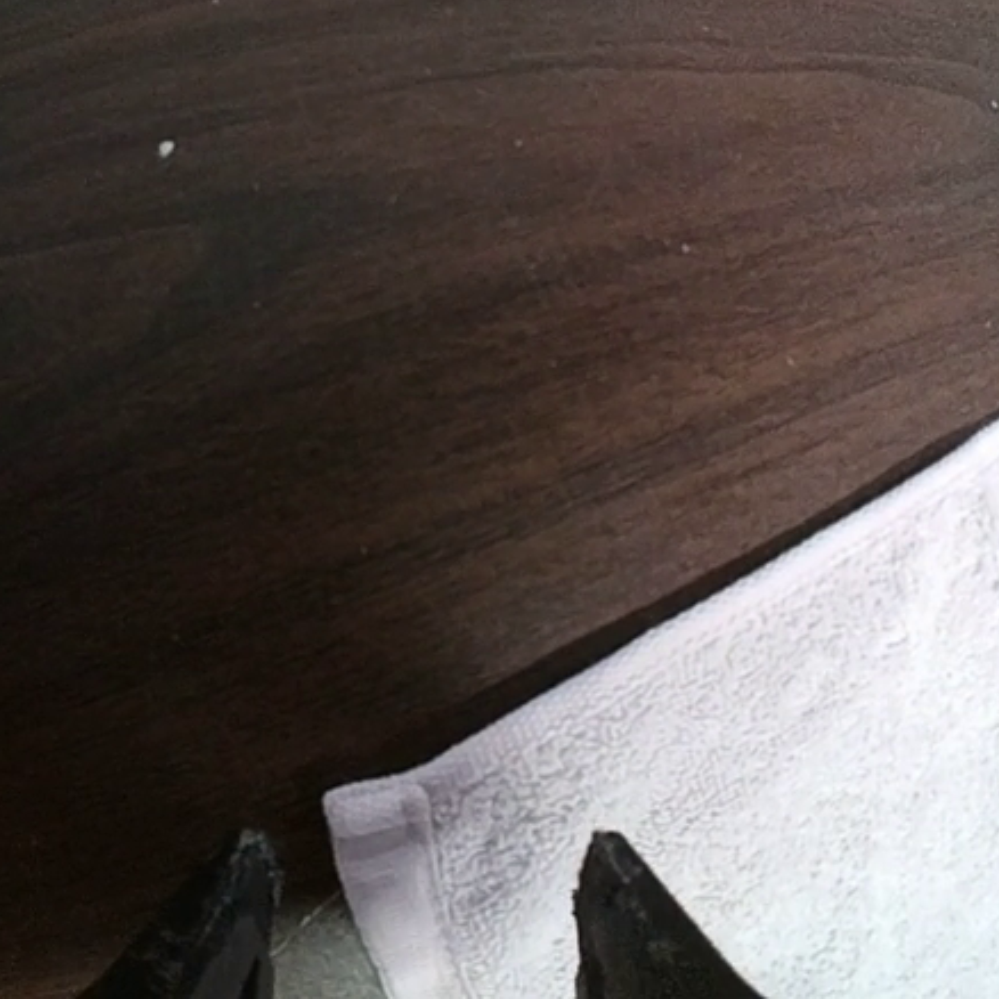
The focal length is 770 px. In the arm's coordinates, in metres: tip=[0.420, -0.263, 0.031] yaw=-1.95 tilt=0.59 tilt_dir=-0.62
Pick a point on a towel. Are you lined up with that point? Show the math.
Towel: pixel (858, 758)
Spot straight below the gripper: (402, 830)
Offset right in the image ≈ 0.089 m
Offset up in the image ≈ 0.003 m
Image right, in the arm's axes = (cos(yaw), sin(yaw)) = (cos(-1.95), sin(-1.95)) = (-0.370, -0.929)
Image up, in the arm's axes = (-sin(yaw), cos(yaw)) = (0.929, -0.370)
Move = offset right × image right + offset up × image up = 0.089 × (-0.370, -0.929) + 0.003 × (0.929, -0.370) = (-0.030, -0.084) m
Goal = tip + move = (0.420, -0.263) + (-0.030, -0.084) = (0.390, -0.347) m
Length of the move = √((-0.030)² + (-0.084)²) = 0.089 m
Lined up (within 0.02 m)? 0.089 ≥ 0.02, so no
